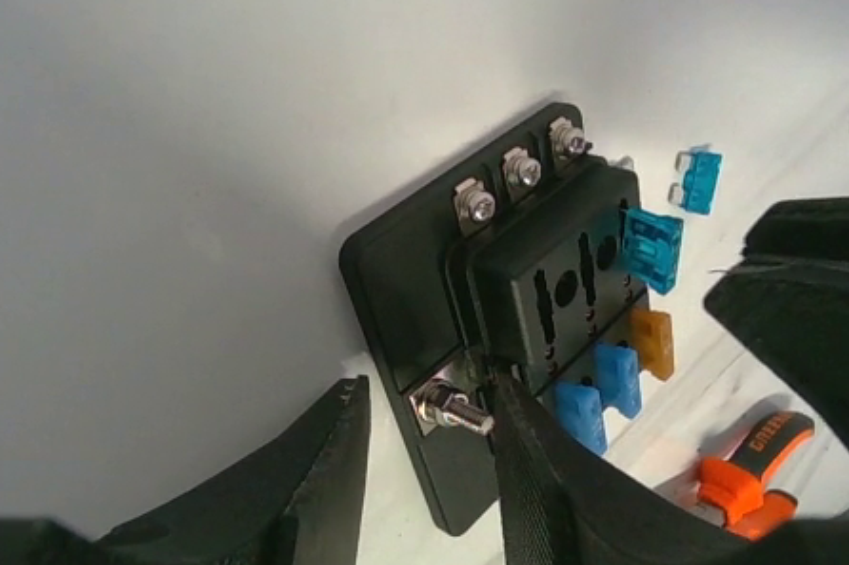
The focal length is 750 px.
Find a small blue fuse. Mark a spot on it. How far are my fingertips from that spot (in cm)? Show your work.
Where the fingertips would meet: at (398, 386), depth ≈ 15.0 cm
Small blue fuse: at (699, 168), depth ≈ 21.4 cm
Forward = object depth - fingertip depth = 21.4 - 15.0 = 6.4 cm
Right of the fingertips ≈ 8.4 cm
Down from the fingertips ≈ -5.5 cm
Straight-line distance = √(forward² + right² + down²) = √(6.4² + 8.4² + (-5.5)²) = 11.9 cm
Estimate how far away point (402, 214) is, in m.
0.138
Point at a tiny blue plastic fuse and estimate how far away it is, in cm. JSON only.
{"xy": [617, 368], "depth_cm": 16.4}
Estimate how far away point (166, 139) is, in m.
0.106
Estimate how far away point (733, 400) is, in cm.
28.9
